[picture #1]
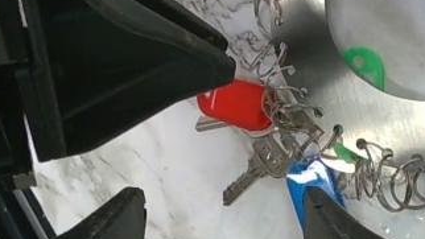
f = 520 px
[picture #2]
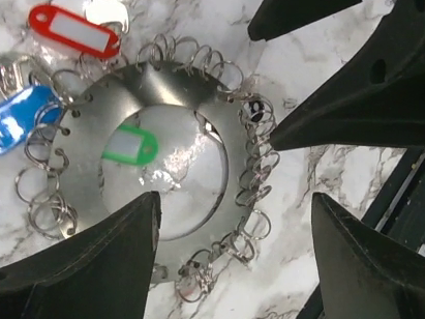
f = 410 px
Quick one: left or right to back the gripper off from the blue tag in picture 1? left
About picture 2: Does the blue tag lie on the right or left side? left
